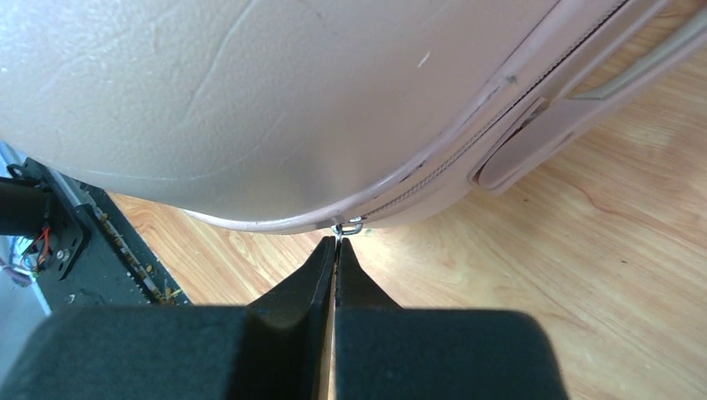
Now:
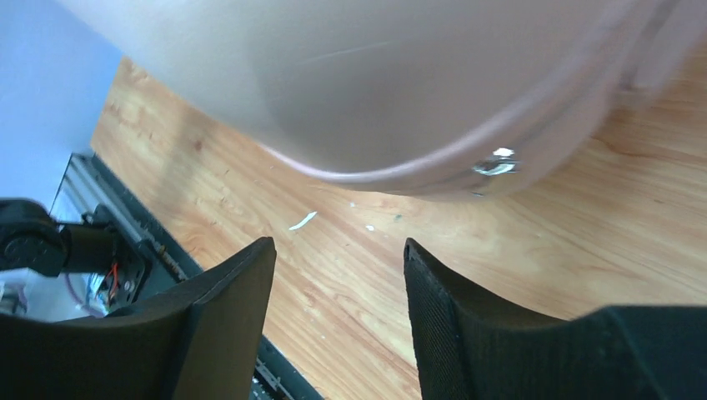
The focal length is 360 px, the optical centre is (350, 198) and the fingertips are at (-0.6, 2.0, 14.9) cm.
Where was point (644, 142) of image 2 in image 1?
[622, 201]
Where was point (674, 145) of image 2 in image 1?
[647, 209]
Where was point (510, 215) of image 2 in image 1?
[482, 249]
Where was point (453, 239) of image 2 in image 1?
[423, 264]
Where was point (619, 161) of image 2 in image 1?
[593, 214]
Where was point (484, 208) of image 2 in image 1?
[457, 238]
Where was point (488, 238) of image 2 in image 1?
[457, 269]
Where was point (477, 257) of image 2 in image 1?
[442, 286]
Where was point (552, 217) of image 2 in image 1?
[522, 258]
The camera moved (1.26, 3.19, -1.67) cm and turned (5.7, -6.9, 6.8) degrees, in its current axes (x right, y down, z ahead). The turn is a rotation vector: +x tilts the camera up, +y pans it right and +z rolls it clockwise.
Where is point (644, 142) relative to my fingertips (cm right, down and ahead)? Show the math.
Match in image 1: (622, 201)
Lens distortion: small
With the camera's turn undone = (622, 201) rotated by (-5.7, 6.9, -6.8) degrees = (698, 201)
Parallax in y = 201 - 142 = 59 px
Pixels from centre = 201 - 198 = 3 px
Depth = (focal length * move down - pixels from centre * move ahead) / parallax = (360 * 3.19 - 3 * (-1.67)) / 59 = (1148.4 - (-5.01)) / 59 = 1153.41 / 59 = 19.5 cm
Right of the camera ≈ 16.2 cm
Down from the camera ≈ -3.1 cm
From the fingertips = (right, down, depth) - fingertips = (16.2, -3.1, 19.5) - (-0.6, 2.0, 14.9) = (16.8, -5.1, 4.6) cm
Would closing now pinch that exact spot? no
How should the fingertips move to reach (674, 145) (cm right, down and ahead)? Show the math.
Match in image 1: (647, 209)
Lens distortion: small
With the camera's turn undone = (647, 209) rotated by (-5.7, 6.9, -6.8) degrees = (731, 206)
Parallax in y = 206 - 145 = 61 px
Pixels from centre = 206 - 198 = 8 px
Depth = (focal length * move down - pixels from centre * move ahead) / parallax = (360 * 3.19 - 8 * (-1.67)) / 61 = (1148.4 - (-13.36)) / 61 = 1161.76 / 61 = 19.0 cm
Right of the camera ≈ 17.4 cm
Down from the camera ≈ -2.8 cm
From the fingertips = (right, down, depth) - fingertips = (17.4, -2.8, 19.0) - (-0.6, 2.0, 14.9) = (18.0, -4.8, 4.1) cm
Would closing now pinch that exact spot? no
